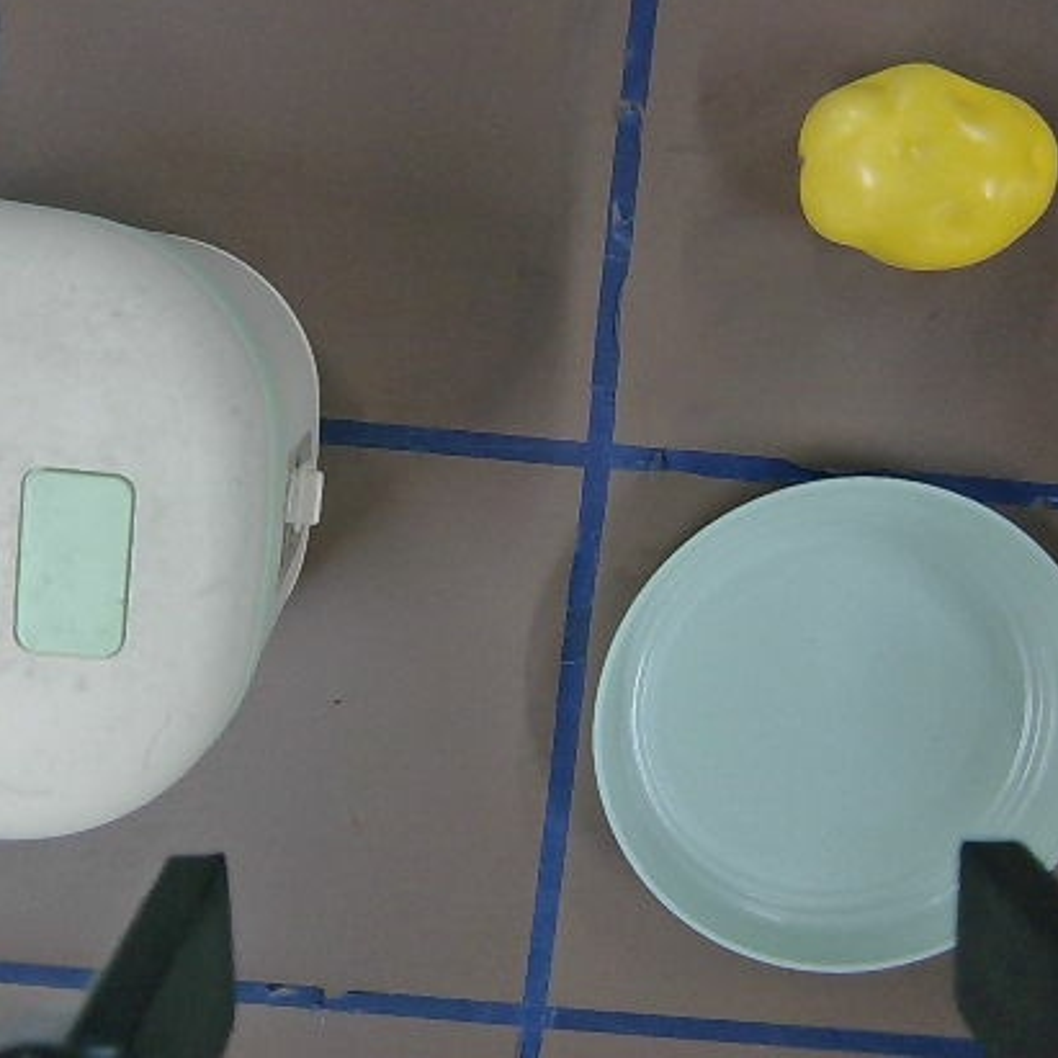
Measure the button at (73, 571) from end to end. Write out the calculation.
Real span ≈ 4.4 cm
Edge pixels: (69, 654), (79, 471)
Span in the image = √((79 - 69)² + (654 - 471)²) = 183 px
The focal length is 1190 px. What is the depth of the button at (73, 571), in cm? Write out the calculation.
Distance = focal length × real span / span in the image = 1190 × 4.4 / 183 = 28.6 cm
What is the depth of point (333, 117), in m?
0.447
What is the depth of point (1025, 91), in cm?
44.9
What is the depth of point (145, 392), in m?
0.278
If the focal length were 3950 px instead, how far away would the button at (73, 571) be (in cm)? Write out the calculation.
Distance = focal length × real span / span in the image = 3950 × 4.4 / 183 = 95.0 cm
